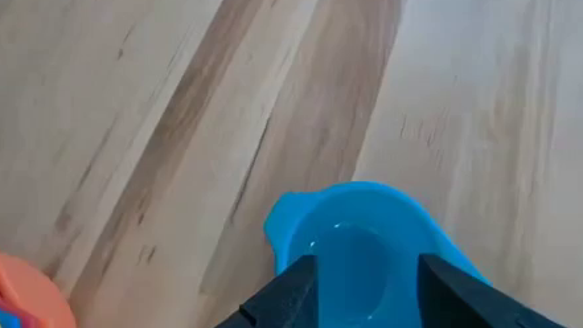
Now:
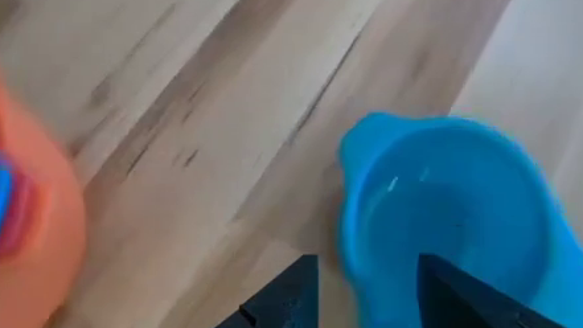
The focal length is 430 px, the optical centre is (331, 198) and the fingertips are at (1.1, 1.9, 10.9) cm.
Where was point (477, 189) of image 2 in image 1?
[380, 238]
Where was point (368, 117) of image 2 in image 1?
[283, 196]
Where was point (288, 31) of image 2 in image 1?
[209, 131]
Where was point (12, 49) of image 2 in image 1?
out of view
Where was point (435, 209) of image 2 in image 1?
[353, 256]
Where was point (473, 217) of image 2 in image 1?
[383, 259]
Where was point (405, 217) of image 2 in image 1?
[331, 266]
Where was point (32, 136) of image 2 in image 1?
[23, 277]
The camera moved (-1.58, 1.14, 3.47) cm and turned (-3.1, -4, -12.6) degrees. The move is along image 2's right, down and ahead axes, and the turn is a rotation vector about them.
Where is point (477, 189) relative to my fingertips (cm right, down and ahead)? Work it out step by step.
Same point in image 1: (380, 238)
Lens distortion: small
With the camera's turn undone = (380, 238) rotated by (3.1, 4, 12.6) degrees = (403, 228)
Shift in x = 403 - 477 = -74 px
Pixels from centre = 403 - 331 = 72 px
Depth = (focal length * move right - pixels from centre * move ahead) / shift = (430 * (-1.58) - 72 * 3.47) / (-74) = (-679.4 - 249.84) / (-74) = -929.24 / (-74) = 12.6 cm
Right of the camera = (x - centre x) * depth / focal length = (477 - 331) * 12.6 / 430 = 4.3 cm
Down from the camera = (y - centre y) * depth / focal length = (189 - 198) * 12.6 / 430 = -0.3 cm
From the fingertips = (right, down, depth) - fingertips = (4.3, -0.3, 12.6) - (1.1, 1.9, 10.9) = (3.2, -2.2, 1.7) cm
If I closed now, would that point be between the fingertips? no
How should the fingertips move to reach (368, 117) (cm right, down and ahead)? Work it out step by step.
Same point in image 1: (283, 196)
Lens distortion: small
With the camera's turn undone = (283, 196) rotated by (3.1, 4, 12.6) degrees = (317, 166)
Shift in x = 317 - 368 = -51 px
Pixels from centre = 317 - 331 = -14 px
Depth = (focal length * move right - pixels from centre * move ahead) / shift = (430 * (-1.58) - (-14) * 3.47) / (-51) = (-679.4 - (-48.58)) / (-51) = -630.82 / (-51) = 12.4 cm
Right of the camera = (x - centre x) * depth / focal length = (368 - 331) * 12.4 / 430 = 1.1 cm
Down from the camera = (y - centre y) * depth / focal length = (117 - 198) * 12.4 / 430 = -2.3 cm
From the fingertips = (right, down, depth) - fingertips = (1.1, -2.3, 12.4) - (1.1, 1.9, 10.9) = (0.0, -4.2, 1.5) cm
If I closed now, would that point be between the fingertips? no
